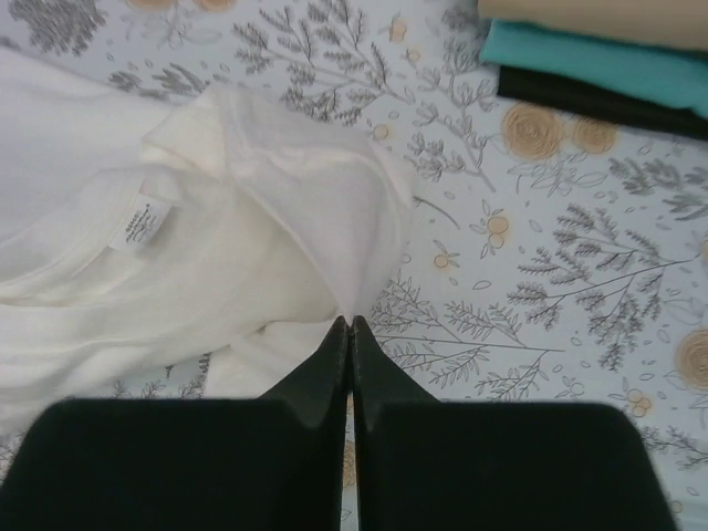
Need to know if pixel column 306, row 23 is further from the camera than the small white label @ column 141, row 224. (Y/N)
Y
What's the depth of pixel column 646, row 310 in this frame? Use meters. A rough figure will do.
I'd estimate 0.27 m.
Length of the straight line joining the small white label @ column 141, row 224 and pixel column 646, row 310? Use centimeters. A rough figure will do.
About 30 cm, straight-line.
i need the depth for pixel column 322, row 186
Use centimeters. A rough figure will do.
I'd estimate 20 cm.
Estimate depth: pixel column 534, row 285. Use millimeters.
271 mm from the camera.
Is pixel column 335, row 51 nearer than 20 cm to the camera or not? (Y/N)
N
